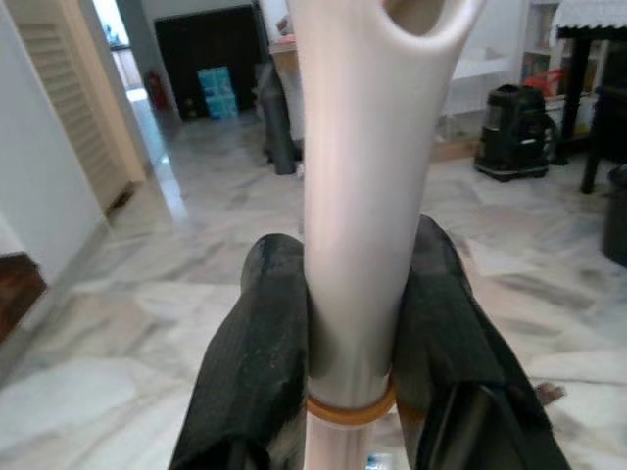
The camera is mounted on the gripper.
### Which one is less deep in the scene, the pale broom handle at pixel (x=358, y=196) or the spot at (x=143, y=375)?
The pale broom handle at pixel (x=358, y=196)

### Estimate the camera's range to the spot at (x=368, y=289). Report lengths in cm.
~7.0 centimeters

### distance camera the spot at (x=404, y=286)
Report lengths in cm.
~7.7 centimeters

